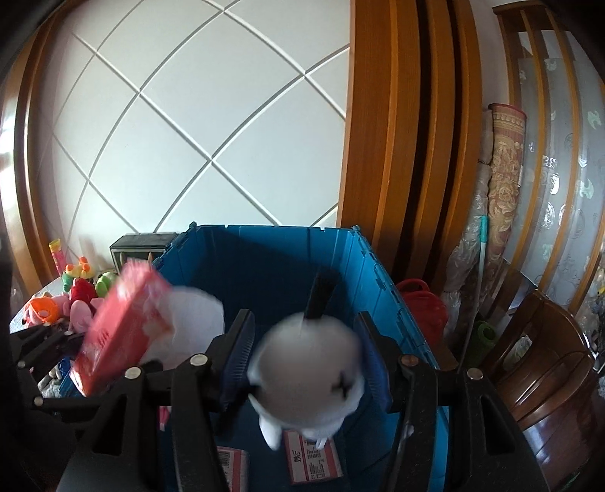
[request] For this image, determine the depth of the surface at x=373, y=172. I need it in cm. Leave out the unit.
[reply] 64.8
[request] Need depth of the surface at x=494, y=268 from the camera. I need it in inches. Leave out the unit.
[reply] 30.9
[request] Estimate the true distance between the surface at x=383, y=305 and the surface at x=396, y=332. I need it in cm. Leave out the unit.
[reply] 5.9
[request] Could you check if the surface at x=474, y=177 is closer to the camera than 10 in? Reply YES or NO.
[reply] NO
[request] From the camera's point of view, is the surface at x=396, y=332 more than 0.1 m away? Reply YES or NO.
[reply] YES
